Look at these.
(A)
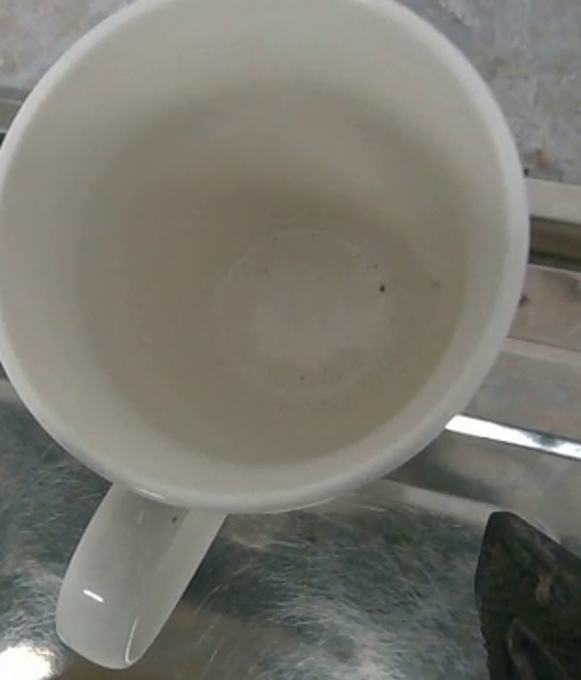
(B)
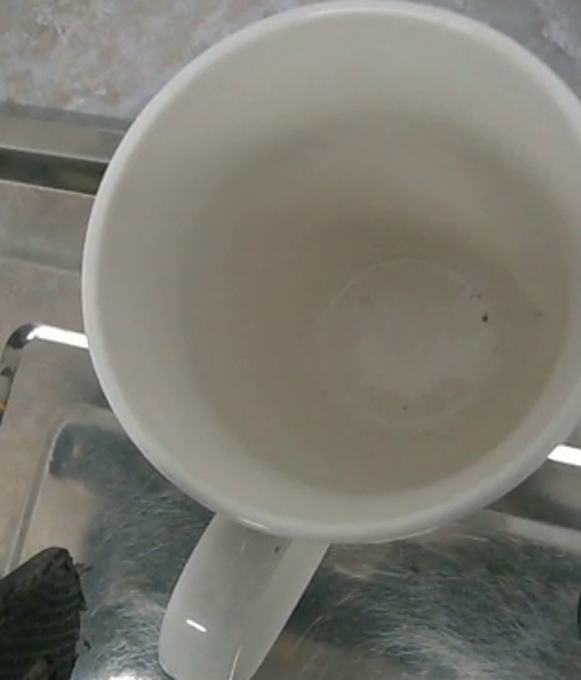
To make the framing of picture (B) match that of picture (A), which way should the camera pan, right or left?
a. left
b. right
b. right
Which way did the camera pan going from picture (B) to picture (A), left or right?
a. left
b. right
b. right
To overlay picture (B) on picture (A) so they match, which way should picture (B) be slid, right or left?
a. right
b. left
b. left
